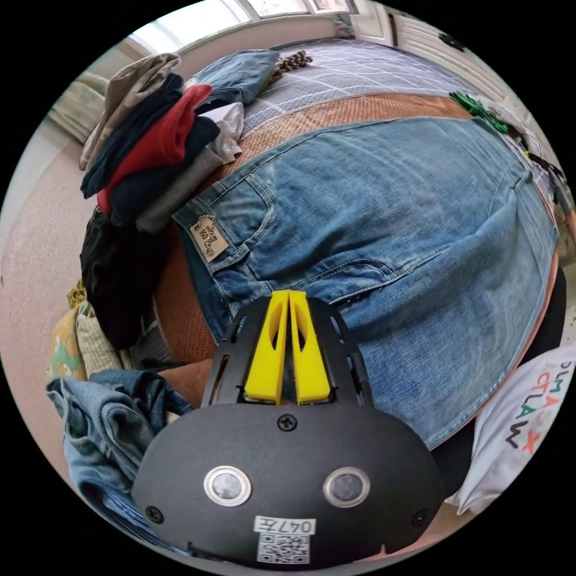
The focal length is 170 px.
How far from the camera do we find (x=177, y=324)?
0.289 metres

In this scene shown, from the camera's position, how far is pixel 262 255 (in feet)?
0.826

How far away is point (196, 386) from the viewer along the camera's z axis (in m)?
0.197

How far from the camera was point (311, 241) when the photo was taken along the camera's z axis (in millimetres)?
232

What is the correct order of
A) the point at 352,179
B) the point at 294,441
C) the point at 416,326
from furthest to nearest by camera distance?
the point at 352,179 > the point at 416,326 > the point at 294,441

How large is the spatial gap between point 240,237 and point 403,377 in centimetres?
32.1

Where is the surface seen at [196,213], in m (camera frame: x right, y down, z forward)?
(-0.187, -0.159, 0.289)

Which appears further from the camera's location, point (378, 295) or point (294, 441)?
point (378, 295)

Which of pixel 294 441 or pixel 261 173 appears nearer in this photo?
pixel 294 441

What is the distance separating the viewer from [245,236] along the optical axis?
268mm

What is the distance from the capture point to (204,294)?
261 mm

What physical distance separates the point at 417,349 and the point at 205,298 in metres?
0.327

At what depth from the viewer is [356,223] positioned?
217 mm

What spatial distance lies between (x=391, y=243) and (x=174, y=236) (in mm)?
421

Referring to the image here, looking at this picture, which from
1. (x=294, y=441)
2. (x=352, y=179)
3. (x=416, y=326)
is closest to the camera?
(x=294, y=441)

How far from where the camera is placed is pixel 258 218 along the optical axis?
268 millimetres

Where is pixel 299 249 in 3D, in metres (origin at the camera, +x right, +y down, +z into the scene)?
(0.015, -0.062, 0.237)

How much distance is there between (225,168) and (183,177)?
10.0 centimetres

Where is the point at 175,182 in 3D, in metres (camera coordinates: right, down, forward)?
(-0.245, -0.236, 0.267)

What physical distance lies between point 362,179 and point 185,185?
1.182 feet

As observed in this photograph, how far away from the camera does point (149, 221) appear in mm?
277

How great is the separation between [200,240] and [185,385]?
9.70 inches

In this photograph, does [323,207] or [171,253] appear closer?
[323,207]
